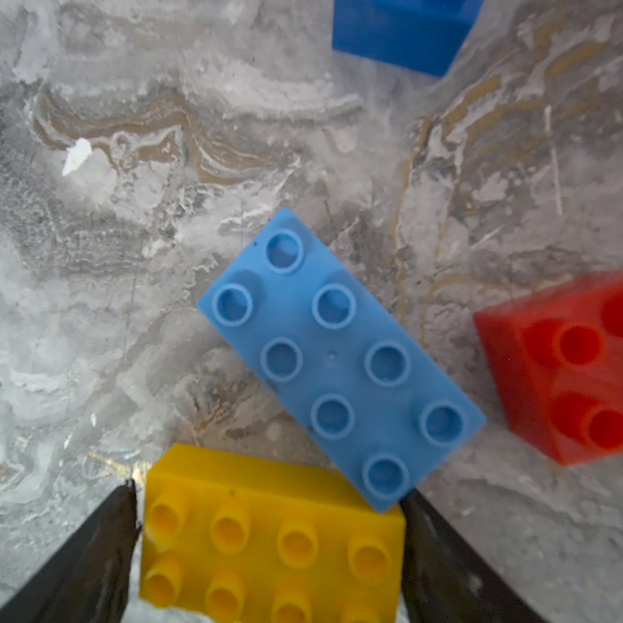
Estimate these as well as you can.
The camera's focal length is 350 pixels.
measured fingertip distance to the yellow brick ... 1.4 cm
